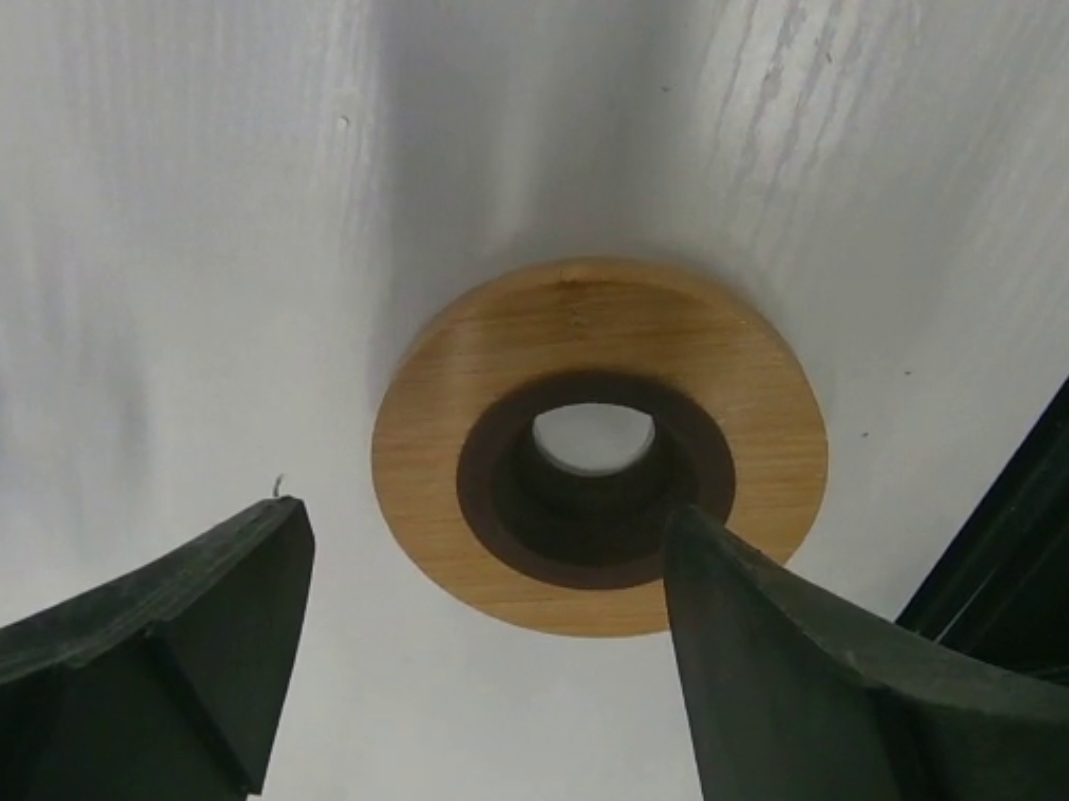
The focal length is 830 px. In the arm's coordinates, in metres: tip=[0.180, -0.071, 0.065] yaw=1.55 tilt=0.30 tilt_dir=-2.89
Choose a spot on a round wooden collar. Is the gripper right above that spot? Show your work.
Round wooden collar: pixel (651, 339)
Spot straight below the gripper: (500, 412)
Error right in the image ≈ 0.030 m
Error up in the image ≈ 0.019 m
Image right, in the arm's axes = (cos(yaw), sin(yaw)) = (cos(1.55), sin(1.55)) = (0.021, 1.000)
Image up, in the arm's axes = (-sin(yaw), cos(yaw)) = (-1.000, 0.021)
Move = error right × image right + error up × image up = 0.030 × (0.021, 1.000) + 0.019 × (-1.000, 0.021) = (-0.018, 0.030) m
Goal = tip + move = (0.180, -0.071) + (-0.018, 0.030) = (0.162, -0.041) m
Length of the move = √((-0.018)² + 0.030²) = 0.035 m
Lined up (within 0.02 m)? 0.035 ≥ 0.02, so no
